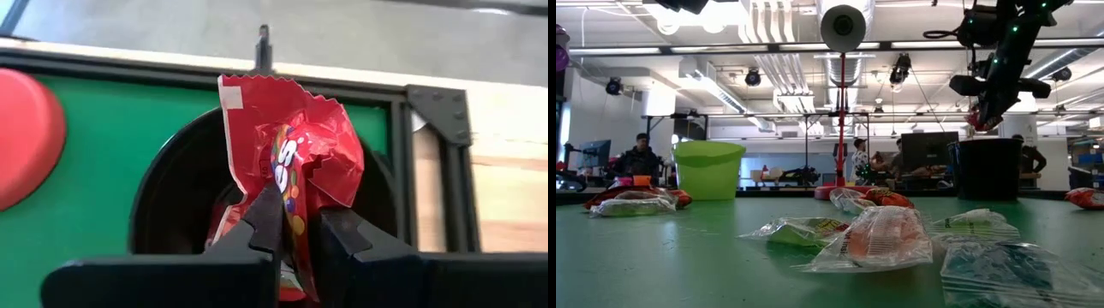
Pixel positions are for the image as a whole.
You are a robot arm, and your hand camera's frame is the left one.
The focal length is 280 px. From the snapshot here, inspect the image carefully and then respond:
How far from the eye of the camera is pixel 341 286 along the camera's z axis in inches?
2.56

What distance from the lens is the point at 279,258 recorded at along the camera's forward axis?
0.242 ft

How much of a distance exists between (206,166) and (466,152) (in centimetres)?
24.4

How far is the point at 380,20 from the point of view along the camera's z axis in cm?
133.6

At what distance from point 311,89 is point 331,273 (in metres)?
0.23

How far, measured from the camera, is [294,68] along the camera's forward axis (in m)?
0.29

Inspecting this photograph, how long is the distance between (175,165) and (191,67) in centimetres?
15.7

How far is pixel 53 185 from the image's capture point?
0.27 meters

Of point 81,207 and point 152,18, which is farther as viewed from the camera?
point 152,18

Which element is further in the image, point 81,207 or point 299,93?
point 81,207

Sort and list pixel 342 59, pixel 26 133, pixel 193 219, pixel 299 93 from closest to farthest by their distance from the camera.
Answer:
pixel 299 93 → pixel 193 219 → pixel 26 133 → pixel 342 59

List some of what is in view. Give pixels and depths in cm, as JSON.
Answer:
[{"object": "shiny red candy packet", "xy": [287, 158], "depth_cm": 9.6}, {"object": "round black cup", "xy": [181, 183], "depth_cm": 19.0}]

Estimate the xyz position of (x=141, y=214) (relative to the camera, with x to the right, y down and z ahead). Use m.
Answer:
(-0.073, 0.034, 0.153)

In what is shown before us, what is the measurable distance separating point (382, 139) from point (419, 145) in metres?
0.04

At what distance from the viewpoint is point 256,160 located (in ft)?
0.40

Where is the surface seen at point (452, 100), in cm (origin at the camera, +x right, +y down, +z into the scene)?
(18.0, -5.2, 27.7)

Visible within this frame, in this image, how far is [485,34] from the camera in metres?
1.31

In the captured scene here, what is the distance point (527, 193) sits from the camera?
0.28 meters
